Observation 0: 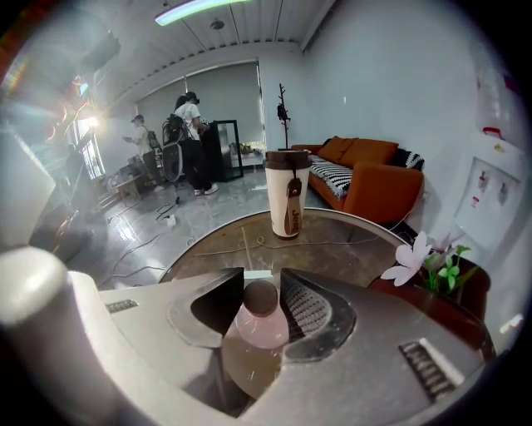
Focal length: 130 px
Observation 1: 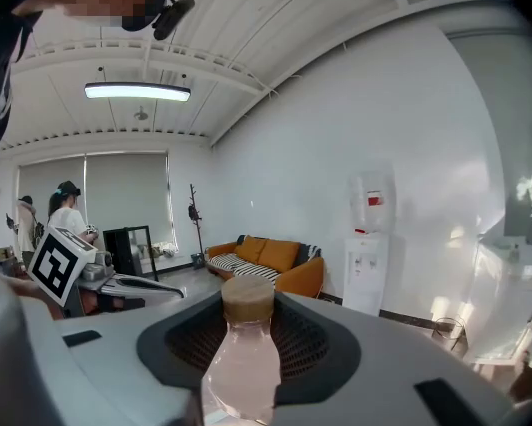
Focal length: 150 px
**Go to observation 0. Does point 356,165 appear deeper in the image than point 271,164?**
yes

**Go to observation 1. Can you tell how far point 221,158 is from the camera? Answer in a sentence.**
Point 221,158 is at a depth of 3.04 m.

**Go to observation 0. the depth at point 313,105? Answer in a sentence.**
The photo places point 313,105 at a depth of 2.07 m.

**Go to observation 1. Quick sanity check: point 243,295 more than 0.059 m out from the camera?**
yes

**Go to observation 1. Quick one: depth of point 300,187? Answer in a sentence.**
Seen from the camera, point 300,187 lies at a depth of 1.72 m.

